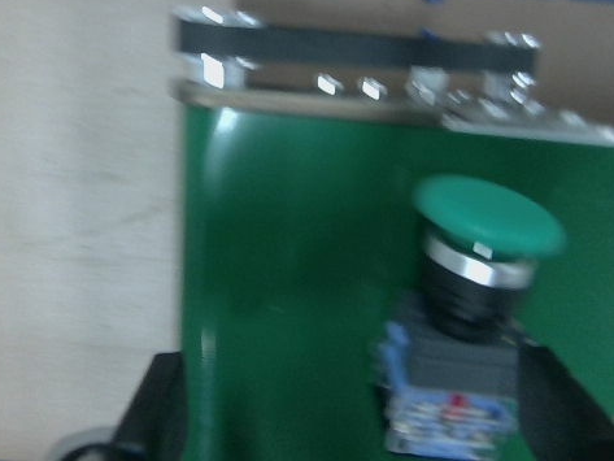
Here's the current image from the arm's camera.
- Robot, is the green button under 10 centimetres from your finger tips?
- Yep.
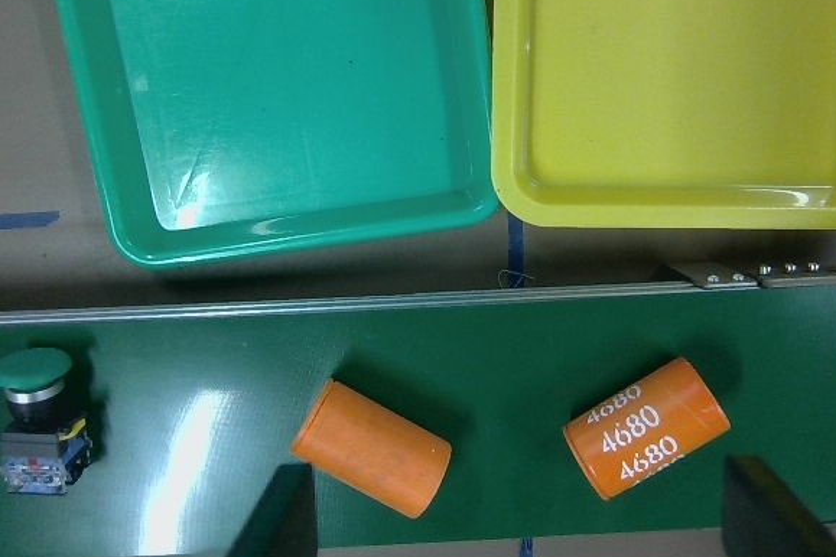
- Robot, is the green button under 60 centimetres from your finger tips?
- Yep.
